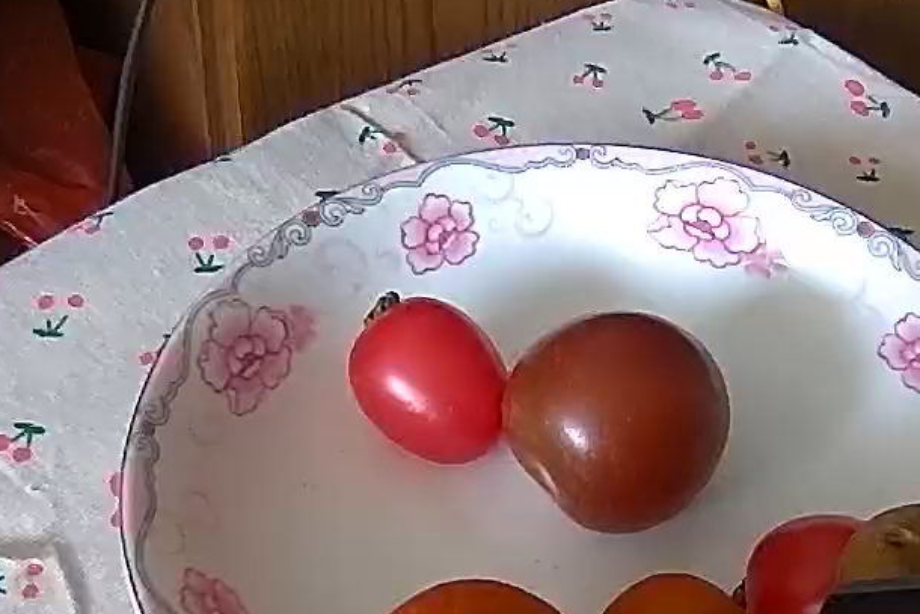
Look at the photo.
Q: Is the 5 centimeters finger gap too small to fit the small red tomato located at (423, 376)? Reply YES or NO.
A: NO
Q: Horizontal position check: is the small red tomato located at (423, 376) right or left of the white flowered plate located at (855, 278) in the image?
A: left
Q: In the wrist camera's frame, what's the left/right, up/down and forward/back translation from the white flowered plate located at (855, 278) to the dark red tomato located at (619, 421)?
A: left by 5.9 centimeters, down by 3.1 centimeters and back by 4.4 centimeters
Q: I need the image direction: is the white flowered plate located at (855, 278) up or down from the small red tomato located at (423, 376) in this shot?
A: up
